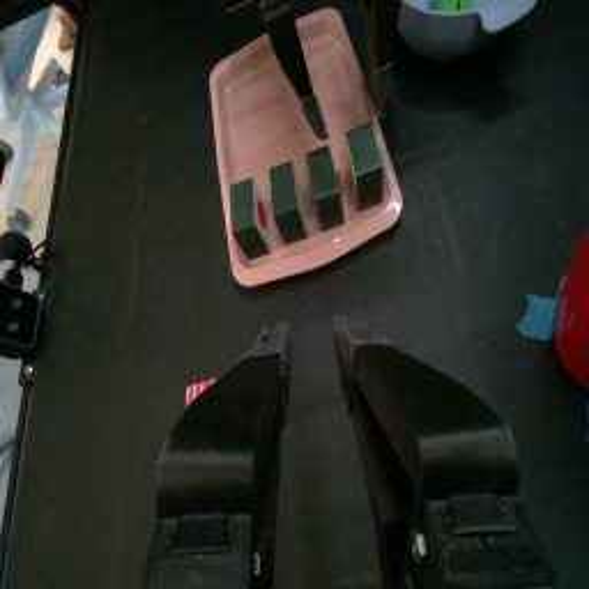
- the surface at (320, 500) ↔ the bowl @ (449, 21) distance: 29 cm
